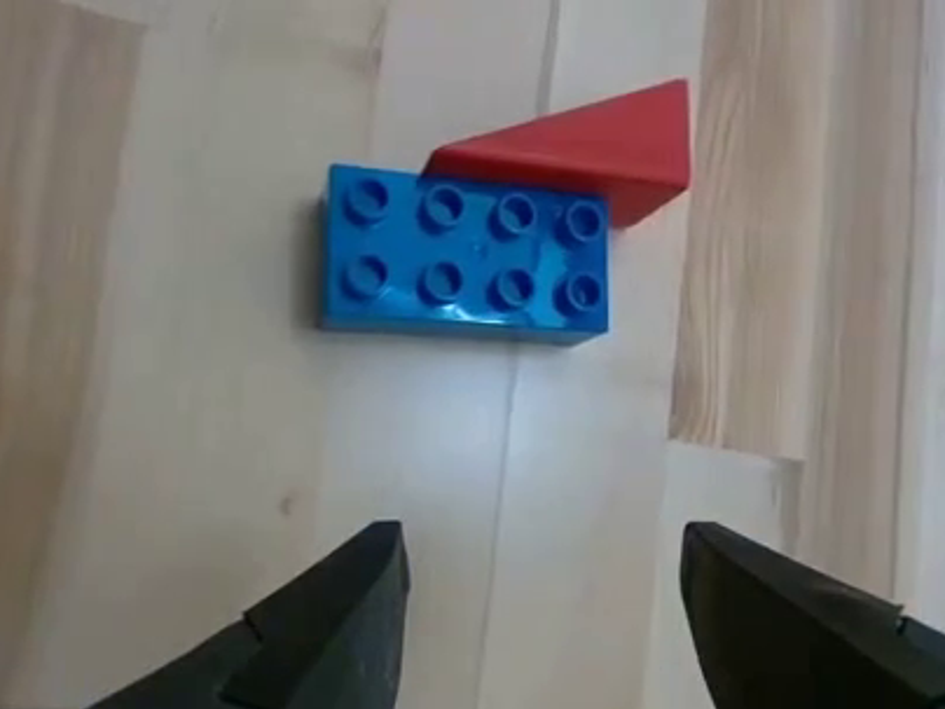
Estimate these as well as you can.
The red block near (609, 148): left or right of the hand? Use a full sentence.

To line up with the red block near (609, 148), the gripper must shift right.

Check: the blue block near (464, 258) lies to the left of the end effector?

yes

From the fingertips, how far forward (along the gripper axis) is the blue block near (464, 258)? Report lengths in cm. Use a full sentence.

For the fingertips to be even with the blue block near (464, 258), the arm must advance 7 centimeters.

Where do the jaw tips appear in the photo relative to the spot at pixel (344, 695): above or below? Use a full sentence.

The jaw tips appear above the spot at pixel (344, 695) in the photo.

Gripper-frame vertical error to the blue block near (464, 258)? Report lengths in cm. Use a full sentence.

The TCP, moving up or down in the tool frame to center on the blue block near (464, 258), needs to go 3 centimeters up.

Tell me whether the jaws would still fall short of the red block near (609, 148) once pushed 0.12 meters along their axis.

no

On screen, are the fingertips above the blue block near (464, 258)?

No.

